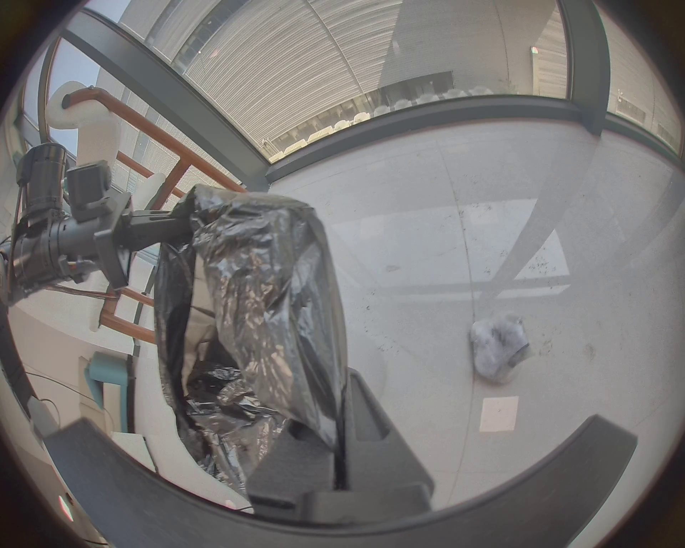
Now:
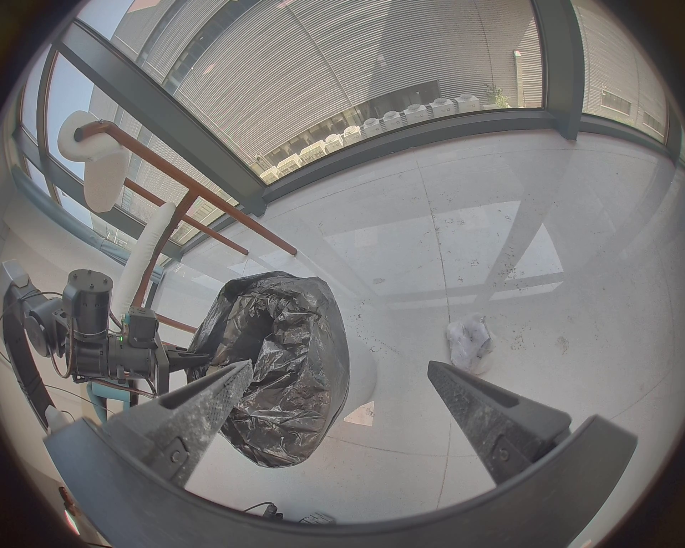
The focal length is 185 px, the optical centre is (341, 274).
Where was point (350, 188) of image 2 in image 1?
[362, 167]
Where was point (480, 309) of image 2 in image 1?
[509, 308]
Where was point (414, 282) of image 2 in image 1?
[434, 271]
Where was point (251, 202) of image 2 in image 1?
[254, 182]
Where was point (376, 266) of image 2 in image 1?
[389, 251]
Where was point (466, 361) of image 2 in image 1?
[493, 368]
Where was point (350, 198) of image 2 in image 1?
[361, 177]
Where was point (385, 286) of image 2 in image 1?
[400, 274]
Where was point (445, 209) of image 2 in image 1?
[468, 192]
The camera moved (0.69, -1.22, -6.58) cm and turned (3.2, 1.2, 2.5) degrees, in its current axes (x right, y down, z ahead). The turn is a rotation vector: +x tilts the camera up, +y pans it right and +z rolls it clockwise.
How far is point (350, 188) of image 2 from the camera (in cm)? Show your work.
Same point in image 1: (362, 167)
Lens distortion: too large to triangulate
Depth by eye: about 67.4 cm
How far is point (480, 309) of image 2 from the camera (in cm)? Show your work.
Same point in image 1: (509, 308)
Lens distortion: too large to triangulate
Depth by eye: about 32.8 cm
